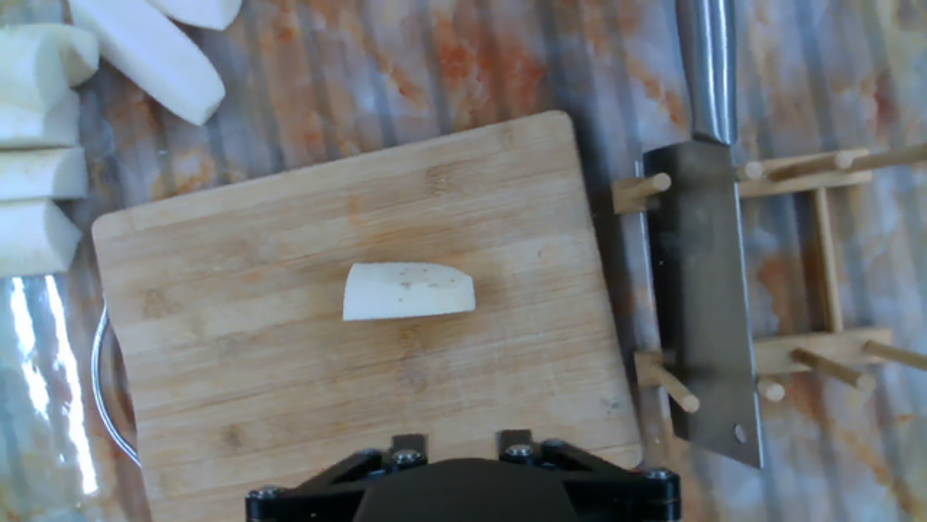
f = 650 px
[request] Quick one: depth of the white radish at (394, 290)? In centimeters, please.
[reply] Approximately 40.2 centimeters.
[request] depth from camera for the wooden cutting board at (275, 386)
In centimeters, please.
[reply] The depth is 44.4 centimeters.
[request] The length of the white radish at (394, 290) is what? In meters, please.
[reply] Looks like 0.079 meters.
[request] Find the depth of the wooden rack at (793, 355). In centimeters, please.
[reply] That's 40.9 centimeters.
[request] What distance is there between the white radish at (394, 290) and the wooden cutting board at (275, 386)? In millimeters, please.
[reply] Just about 115 millimeters.
